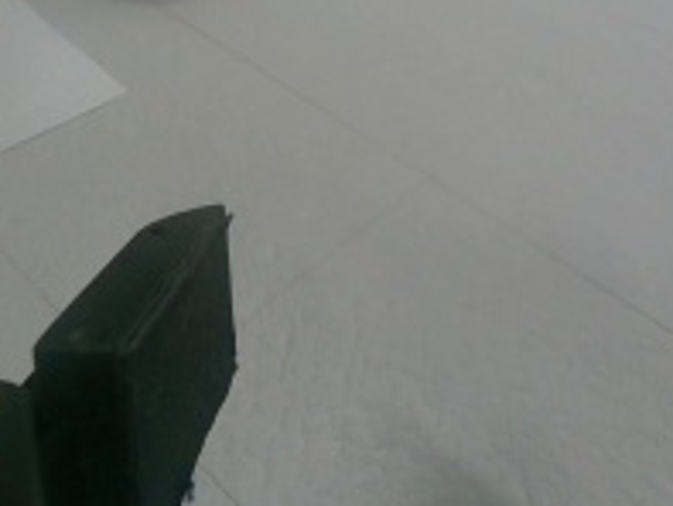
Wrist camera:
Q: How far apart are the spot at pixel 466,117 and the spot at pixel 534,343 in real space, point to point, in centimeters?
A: about 7.8 centimetres
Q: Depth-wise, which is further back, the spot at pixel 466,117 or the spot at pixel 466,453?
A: the spot at pixel 466,117
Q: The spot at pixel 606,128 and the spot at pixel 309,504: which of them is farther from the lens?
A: the spot at pixel 606,128
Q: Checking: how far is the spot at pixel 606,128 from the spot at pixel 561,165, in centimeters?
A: about 2.3 centimetres
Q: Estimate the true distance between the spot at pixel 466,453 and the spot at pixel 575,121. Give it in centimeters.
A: about 11.0 centimetres
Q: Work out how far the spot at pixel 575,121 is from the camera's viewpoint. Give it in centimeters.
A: about 21.1 centimetres
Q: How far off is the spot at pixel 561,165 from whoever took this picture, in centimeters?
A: about 19.9 centimetres
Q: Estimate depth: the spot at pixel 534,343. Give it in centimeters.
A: about 16.3 centimetres
